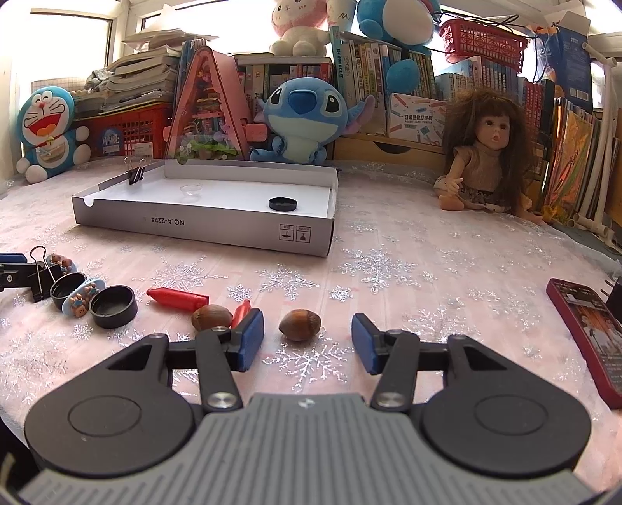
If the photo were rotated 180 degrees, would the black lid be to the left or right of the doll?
right

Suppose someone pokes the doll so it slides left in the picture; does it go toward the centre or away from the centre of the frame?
toward the centre

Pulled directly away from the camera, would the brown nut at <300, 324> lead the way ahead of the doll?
no

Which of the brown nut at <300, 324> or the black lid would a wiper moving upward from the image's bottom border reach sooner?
the brown nut

